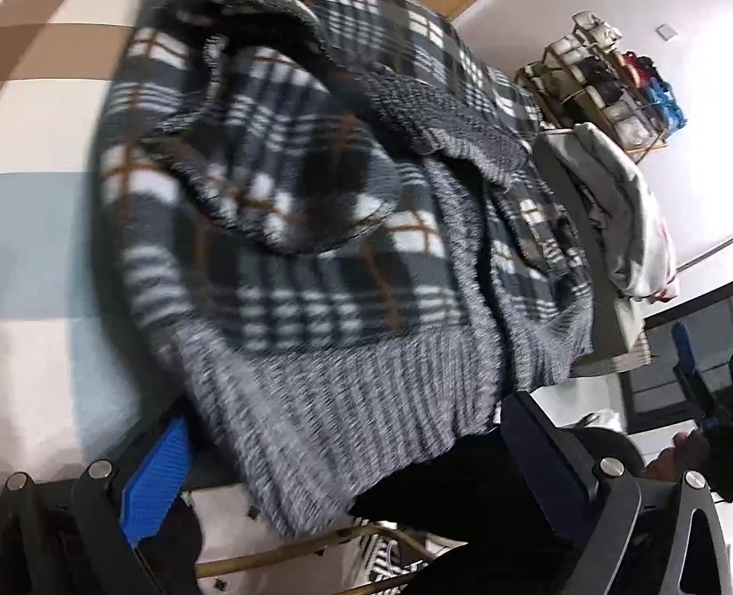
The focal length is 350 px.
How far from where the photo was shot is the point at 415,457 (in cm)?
14.5

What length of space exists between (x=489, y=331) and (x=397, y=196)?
0.101 m

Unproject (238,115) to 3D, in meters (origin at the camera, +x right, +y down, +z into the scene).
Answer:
(-0.057, -0.081, 0.133)

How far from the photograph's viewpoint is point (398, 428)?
0.141 meters

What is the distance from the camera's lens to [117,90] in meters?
0.108

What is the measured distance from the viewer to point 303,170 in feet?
0.473

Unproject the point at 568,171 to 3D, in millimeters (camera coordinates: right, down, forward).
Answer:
(311, -192, 448)

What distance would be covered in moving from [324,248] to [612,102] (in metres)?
1.522

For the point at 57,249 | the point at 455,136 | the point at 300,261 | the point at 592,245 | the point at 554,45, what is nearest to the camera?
the point at 57,249

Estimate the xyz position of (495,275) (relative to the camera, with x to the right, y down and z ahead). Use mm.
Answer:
(87, -15, 227)

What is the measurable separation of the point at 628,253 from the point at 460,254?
1.135 feet

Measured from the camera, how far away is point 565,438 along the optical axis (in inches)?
3.02

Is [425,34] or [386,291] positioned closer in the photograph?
[386,291]

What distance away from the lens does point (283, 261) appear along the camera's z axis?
0.134 meters

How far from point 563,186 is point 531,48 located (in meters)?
1.549

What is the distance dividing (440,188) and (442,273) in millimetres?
66

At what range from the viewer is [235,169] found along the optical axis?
12.7cm

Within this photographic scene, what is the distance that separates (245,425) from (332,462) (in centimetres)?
4.1

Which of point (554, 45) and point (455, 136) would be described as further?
point (554, 45)

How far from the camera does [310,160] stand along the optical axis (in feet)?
0.476

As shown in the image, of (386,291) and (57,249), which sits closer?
(57,249)

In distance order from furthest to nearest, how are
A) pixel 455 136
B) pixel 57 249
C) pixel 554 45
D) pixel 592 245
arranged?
pixel 554 45
pixel 592 245
pixel 455 136
pixel 57 249

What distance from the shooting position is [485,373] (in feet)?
0.617
